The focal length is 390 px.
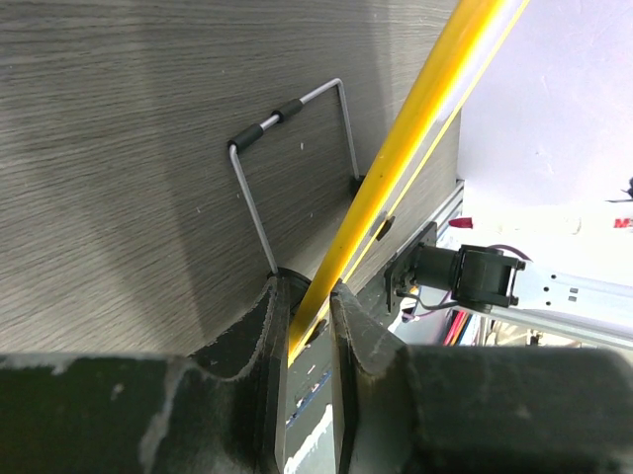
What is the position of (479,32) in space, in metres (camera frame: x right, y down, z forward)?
(0.038, -0.049, 0.090)

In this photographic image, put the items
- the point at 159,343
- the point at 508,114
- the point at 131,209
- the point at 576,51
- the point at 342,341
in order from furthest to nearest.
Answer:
the point at 508,114 → the point at 576,51 → the point at 159,343 → the point at 131,209 → the point at 342,341

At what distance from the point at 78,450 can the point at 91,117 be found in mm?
181

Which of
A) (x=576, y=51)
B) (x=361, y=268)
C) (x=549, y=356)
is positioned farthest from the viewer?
(x=576, y=51)

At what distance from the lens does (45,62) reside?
0.509 feet

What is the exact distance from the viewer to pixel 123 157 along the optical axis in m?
0.19

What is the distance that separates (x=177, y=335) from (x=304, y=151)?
0.558 feet

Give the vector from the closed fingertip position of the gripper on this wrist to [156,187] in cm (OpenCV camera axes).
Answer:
(-8.3, -4.6, 5.9)

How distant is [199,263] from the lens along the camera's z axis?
242 millimetres

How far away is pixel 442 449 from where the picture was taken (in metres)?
0.03

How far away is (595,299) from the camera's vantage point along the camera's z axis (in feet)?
1.52

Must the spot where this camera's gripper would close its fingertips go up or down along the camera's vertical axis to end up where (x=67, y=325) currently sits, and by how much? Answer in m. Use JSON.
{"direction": "down", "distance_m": 0.022}

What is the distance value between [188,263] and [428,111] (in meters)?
0.18

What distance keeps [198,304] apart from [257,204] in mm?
81

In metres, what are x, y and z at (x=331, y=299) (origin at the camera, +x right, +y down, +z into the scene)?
(0.004, 0.019, 0.120)

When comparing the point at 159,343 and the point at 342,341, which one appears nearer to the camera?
the point at 342,341

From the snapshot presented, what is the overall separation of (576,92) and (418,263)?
40.1 cm

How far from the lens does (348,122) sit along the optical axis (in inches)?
14.36

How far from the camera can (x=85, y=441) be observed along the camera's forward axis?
0.098 feet

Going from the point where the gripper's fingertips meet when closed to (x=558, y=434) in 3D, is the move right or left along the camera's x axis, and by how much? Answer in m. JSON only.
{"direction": "right", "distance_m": 0.023}

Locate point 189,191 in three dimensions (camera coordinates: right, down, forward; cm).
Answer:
(-7.5, -2.8, 22.7)

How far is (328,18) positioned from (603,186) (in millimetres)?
619

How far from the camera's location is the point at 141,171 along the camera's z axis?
0.20 m

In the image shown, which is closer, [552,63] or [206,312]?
[206,312]

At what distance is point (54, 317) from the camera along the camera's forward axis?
17.5cm

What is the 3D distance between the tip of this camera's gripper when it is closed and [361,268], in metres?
0.31

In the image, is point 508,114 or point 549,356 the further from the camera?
point 508,114
